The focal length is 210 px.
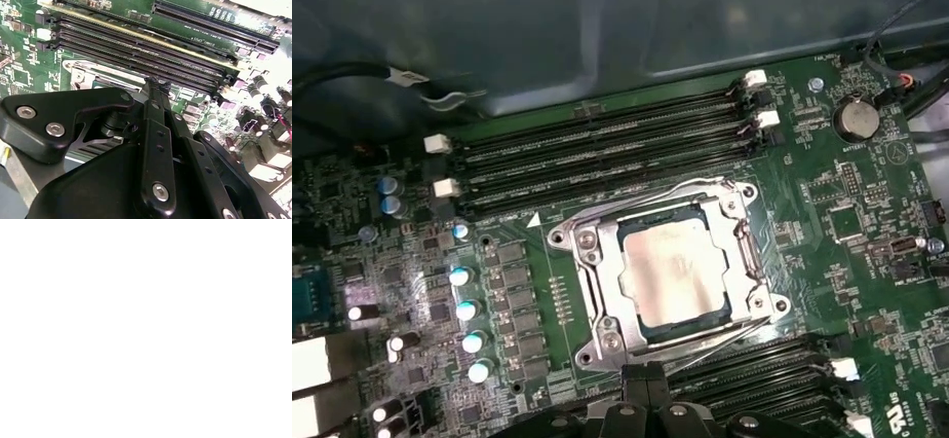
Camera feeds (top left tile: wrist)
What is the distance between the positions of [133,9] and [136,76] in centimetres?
5.3

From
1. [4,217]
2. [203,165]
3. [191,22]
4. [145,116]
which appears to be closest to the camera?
[203,165]

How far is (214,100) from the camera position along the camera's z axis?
6.48 inches

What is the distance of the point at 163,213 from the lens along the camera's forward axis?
5.8cm

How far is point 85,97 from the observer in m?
0.094

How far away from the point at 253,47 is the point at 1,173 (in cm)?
16.0

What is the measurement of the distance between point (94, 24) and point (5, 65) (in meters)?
0.103

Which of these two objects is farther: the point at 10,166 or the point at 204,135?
the point at 204,135

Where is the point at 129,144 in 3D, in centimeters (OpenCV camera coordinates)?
(-0.7, 1.5, 8.7)

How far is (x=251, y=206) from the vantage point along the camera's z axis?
85 millimetres

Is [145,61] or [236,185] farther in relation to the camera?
[145,61]

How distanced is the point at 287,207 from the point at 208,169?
0.140 metres

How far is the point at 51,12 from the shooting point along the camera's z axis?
0.143 metres

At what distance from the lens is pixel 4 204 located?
0.633ft

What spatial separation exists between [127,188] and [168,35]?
11.6cm

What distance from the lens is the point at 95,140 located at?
3.96 inches

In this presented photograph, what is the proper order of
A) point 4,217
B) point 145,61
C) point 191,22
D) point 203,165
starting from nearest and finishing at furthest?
point 203,165 → point 191,22 → point 145,61 → point 4,217

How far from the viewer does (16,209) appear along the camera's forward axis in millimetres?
195

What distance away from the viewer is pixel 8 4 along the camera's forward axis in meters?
0.152

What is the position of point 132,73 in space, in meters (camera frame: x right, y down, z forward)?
(-0.011, -0.030, 0.174)

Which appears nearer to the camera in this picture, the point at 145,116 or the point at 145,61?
the point at 145,116

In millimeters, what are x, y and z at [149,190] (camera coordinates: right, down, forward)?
(1, 24, 61)

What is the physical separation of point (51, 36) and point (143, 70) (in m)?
0.074
